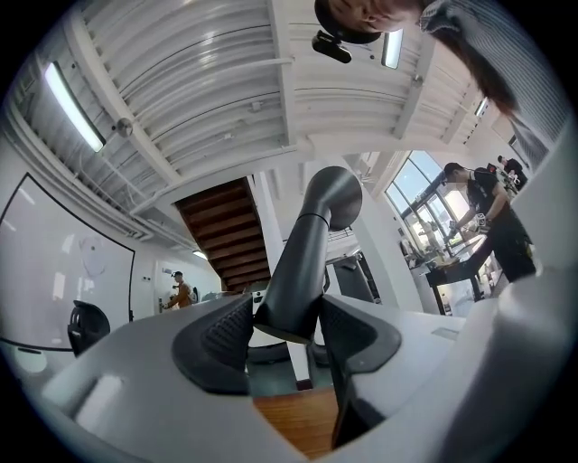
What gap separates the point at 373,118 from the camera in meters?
1.56

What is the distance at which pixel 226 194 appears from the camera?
6.525ft

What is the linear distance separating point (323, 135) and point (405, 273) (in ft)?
6.42

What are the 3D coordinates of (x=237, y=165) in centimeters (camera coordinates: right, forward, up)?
(-64.5, 158.3, 80.8)

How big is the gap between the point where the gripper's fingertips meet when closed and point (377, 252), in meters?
1.09

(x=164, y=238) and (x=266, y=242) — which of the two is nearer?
(x=266, y=242)

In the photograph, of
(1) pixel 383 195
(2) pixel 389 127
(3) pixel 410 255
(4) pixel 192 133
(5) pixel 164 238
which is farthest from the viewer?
(1) pixel 383 195

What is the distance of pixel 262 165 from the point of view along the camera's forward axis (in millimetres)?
1680

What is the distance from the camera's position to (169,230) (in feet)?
7.24

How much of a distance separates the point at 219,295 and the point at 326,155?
2.48m

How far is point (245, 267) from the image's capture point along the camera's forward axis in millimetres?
2834

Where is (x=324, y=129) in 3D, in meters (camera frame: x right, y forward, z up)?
(0.527, 1.675, 1.437)

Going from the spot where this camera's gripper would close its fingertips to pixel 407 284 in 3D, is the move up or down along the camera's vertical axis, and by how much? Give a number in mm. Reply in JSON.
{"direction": "down", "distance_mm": 365}

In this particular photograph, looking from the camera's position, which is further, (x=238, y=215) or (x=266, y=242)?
(x=238, y=215)

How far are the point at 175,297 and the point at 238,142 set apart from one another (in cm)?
336.4

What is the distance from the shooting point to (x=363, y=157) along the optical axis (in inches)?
210.54

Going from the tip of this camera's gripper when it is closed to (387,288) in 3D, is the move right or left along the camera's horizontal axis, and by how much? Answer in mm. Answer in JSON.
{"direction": "right", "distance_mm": 763}

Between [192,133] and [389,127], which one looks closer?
[192,133]

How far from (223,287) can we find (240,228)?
62.78 inches

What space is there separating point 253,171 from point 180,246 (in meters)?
3.00

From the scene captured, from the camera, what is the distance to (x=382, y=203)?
7180mm

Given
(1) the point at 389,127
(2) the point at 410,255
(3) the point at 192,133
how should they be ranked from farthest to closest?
(2) the point at 410,255 > (1) the point at 389,127 > (3) the point at 192,133

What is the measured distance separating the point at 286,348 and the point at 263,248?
174.9 cm

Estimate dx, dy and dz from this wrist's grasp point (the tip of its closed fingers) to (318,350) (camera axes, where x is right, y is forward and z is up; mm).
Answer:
(295, 975, -1154)

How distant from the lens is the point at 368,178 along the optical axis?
21.636ft

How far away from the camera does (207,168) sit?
61.19 inches

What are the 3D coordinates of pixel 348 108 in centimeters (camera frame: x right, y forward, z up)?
(81.8, 141.0, 164.4)
